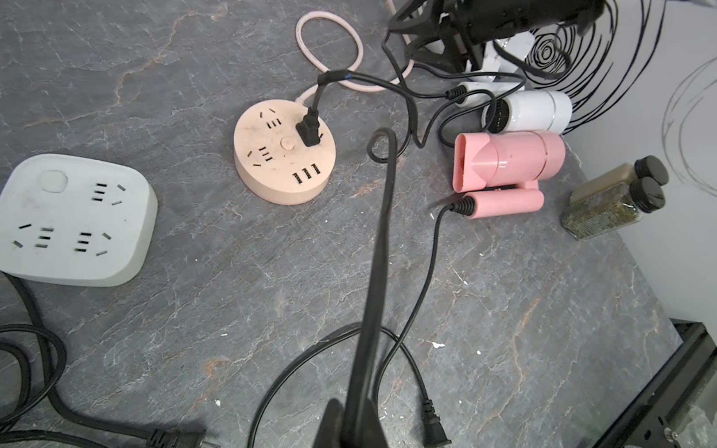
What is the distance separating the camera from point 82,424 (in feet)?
0.688

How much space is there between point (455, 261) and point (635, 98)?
0.421 meters

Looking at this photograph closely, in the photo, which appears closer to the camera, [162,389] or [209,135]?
[162,389]

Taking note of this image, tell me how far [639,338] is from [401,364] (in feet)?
1.301

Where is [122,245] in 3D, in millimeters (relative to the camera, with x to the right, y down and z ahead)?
(-193, 17, 238)

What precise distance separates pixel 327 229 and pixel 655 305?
54.4 cm

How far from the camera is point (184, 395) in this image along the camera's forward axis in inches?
9.47

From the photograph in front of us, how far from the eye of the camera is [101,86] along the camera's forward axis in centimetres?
30.7

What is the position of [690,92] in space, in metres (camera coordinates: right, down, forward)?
(0.479, -0.177, 0.454)

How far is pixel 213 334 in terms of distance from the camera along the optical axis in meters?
0.264

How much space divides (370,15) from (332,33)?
84 millimetres

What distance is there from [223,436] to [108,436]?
0.083 metres

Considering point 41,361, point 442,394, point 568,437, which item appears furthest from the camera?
point 568,437

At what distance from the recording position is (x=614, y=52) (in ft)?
1.690

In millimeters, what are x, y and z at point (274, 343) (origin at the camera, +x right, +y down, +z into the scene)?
(-80, 108, 278)

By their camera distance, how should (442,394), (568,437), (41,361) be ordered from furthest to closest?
(568,437)
(442,394)
(41,361)

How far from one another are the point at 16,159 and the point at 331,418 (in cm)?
36.2

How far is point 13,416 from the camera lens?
7.65 inches

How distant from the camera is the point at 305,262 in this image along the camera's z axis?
1.036ft

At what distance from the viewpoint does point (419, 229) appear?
0.380 meters

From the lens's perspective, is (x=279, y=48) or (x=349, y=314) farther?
(x=279, y=48)

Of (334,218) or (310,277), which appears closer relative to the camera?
(310,277)

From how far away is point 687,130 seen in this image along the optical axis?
1.524ft
